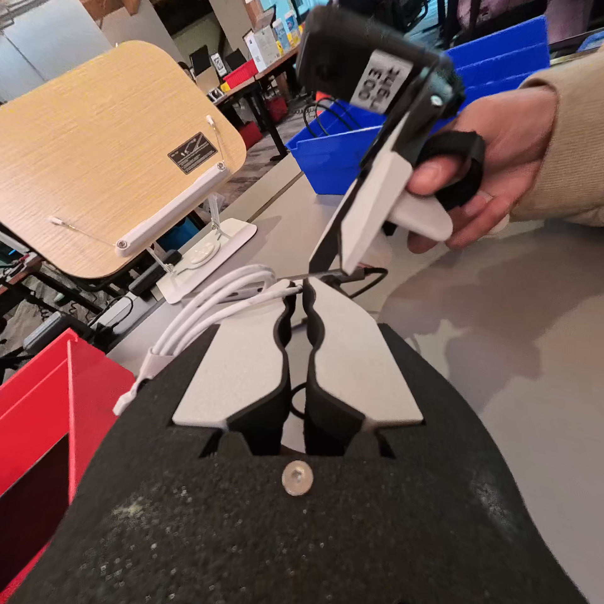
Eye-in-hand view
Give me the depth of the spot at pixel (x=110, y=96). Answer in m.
0.371 meters.
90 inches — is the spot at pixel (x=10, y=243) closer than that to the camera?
No.
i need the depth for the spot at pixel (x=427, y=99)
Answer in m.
0.131 meters.
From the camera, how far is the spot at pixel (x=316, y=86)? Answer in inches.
7.6 inches.
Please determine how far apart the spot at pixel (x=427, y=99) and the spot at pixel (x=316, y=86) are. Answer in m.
0.100 meters.
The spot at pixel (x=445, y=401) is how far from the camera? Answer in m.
0.068 meters.
